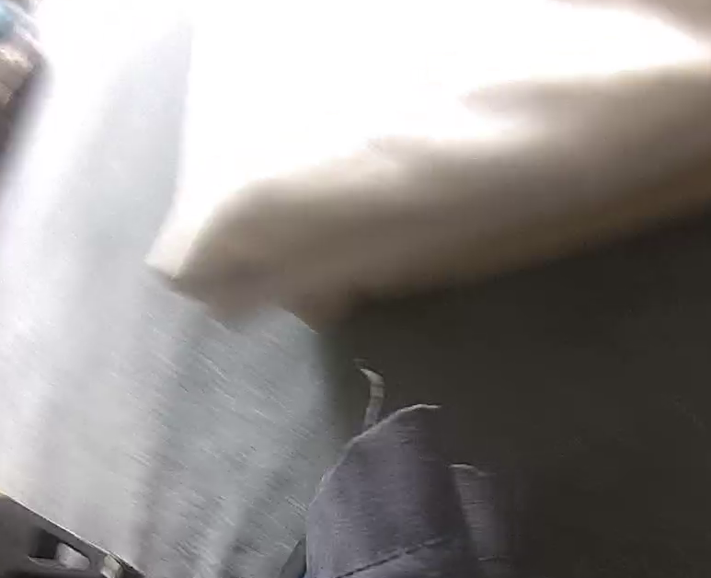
Question: For the log: distance between pixel (285,537) and pixel (679,471)?
A: 0.086 meters
B: 0.155 meters
C: 0.048 meters
Answer: B

Question: So how far away from us is pixel (600,389) in this picture?
A: 0.301 meters
B: 0.493 meters
C: 0.184 meters
D: 0.808 meters
Answer: C

Question: How long would a straight line from pixel (8,317) to pixel (327,79) be?
A: 0.875 meters
B: 0.522 meters
Answer: B

Question: Depth reading at pixel (636,560)?
A: 0.317 meters
B: 0.155 meters
Answer: B

Question: What's the z-distance of pixel (679,471) from the camera?
A: 0.073 meters
B: 0.156 meters
Answer: B

Question: From this vantage point, how far off is pixel (285,537)?
A: 0.253 meters
B: 0.367 meters
C: 0.533 meters
D: 0.174 meters
Answer: A

Question: Which is nearer to the camera, would you say: pixel (8,317) or pixel (338,193)?
A: pixel (338,193)
B: pixel (8,317)
Answer: A

